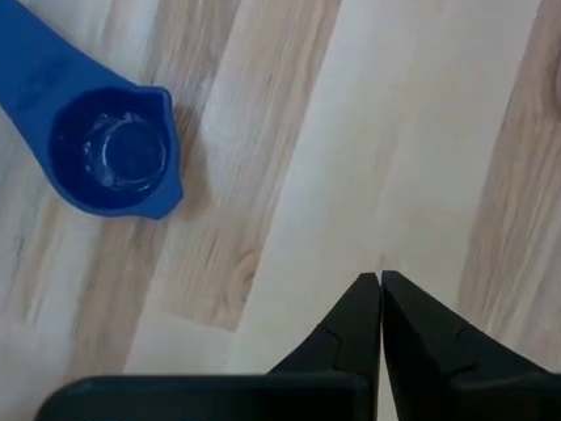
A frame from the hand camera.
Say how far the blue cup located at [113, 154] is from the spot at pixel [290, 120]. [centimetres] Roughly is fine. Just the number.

8

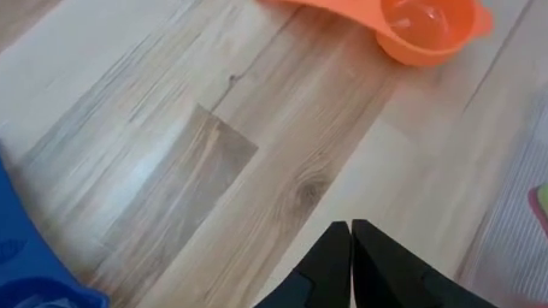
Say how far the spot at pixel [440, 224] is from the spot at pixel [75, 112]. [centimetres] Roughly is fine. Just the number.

21

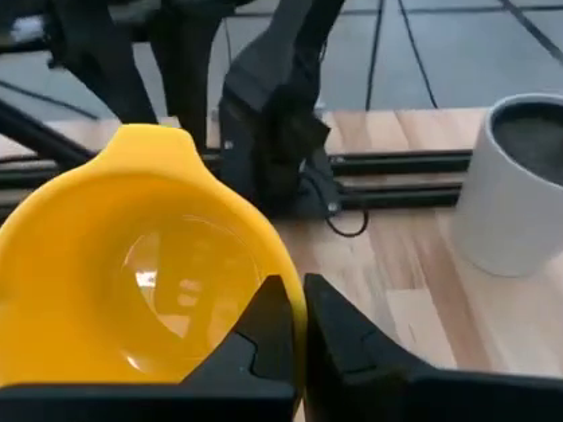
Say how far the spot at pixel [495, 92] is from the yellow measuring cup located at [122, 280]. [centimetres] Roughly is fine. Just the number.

247

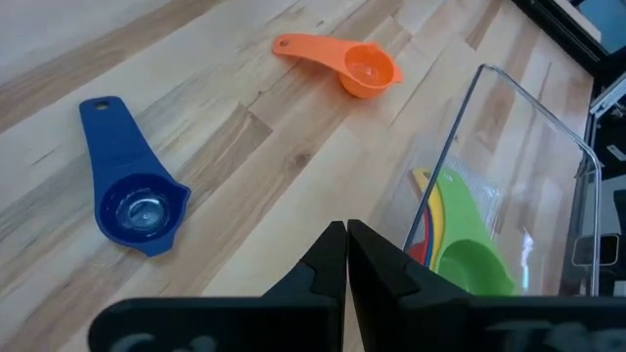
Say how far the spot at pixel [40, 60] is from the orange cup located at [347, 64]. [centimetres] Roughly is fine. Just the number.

27

